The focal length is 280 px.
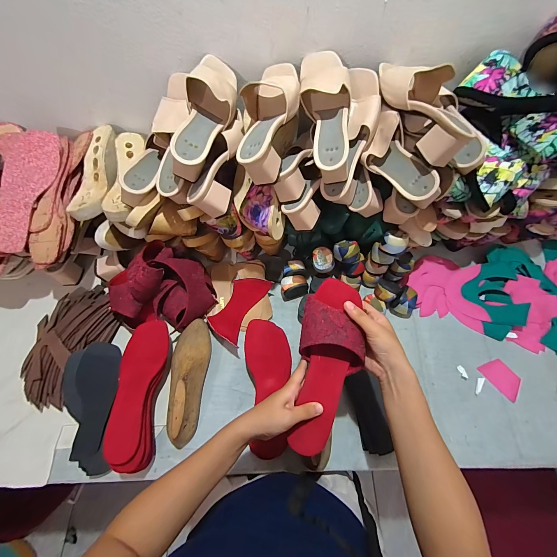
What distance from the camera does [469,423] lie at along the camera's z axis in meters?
0.534

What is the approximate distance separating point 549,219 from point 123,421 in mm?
975

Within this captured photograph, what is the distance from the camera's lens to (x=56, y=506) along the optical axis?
1115mm

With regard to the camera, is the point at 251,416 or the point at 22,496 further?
the point at 22,496

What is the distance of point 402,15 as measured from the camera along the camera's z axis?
1.563 ft

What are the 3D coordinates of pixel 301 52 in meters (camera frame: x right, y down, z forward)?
(0.042, -0.415, 0.513)

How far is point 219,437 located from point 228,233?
1.237 ft

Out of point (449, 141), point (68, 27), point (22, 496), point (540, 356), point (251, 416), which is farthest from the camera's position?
point (22, 496)

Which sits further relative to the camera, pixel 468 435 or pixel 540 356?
pixel 540 356

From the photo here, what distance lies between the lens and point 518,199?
531 mm

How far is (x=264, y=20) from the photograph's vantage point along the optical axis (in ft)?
1.554

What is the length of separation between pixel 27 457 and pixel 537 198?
115.2cm

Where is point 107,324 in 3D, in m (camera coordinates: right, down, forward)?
(-0.386, 0.105, 0.623)

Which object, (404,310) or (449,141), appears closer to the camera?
(449,141)

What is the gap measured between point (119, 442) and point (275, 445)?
0.862 feet

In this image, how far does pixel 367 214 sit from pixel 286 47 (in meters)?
0.344

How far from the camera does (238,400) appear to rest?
22.43 inches

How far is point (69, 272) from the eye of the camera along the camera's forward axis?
0.704 meters

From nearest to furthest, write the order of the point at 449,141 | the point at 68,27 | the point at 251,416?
the point at 251,416, the point at 449,141, the point at 68,27

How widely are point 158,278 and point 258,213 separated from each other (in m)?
0.244

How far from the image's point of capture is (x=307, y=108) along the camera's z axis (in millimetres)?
520

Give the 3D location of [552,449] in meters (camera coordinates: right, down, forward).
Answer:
(0.502, 0.313, 0.505)

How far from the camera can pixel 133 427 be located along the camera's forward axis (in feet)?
1.551
